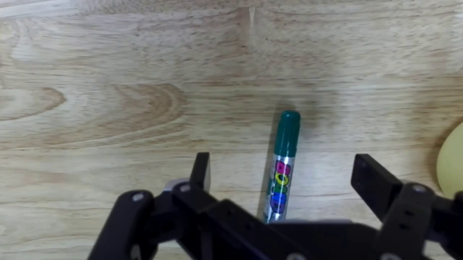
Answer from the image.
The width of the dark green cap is 0.016 m.
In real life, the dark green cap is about 0.034 m long.
